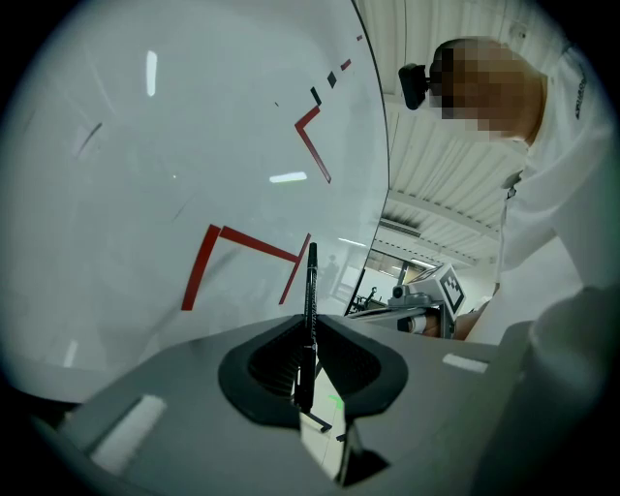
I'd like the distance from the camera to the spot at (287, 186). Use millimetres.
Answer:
165
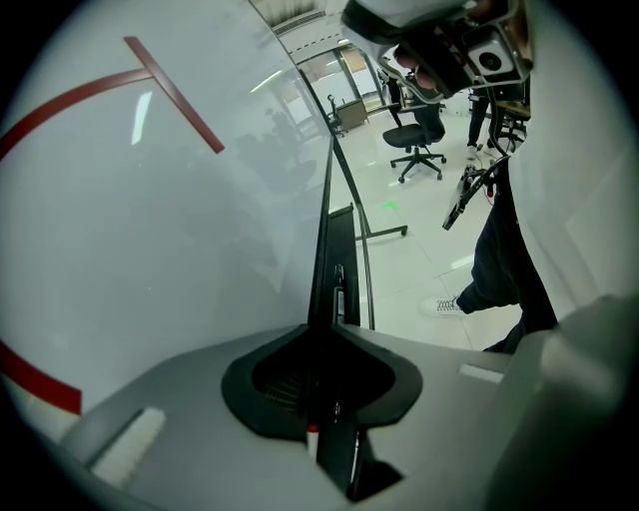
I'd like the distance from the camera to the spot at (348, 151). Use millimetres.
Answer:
2764
